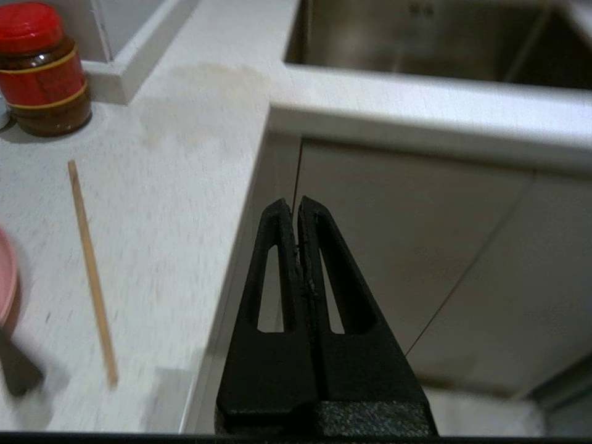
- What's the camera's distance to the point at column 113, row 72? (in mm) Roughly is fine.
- About 417mm
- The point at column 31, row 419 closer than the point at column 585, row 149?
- Yes
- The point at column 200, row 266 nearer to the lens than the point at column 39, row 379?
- No
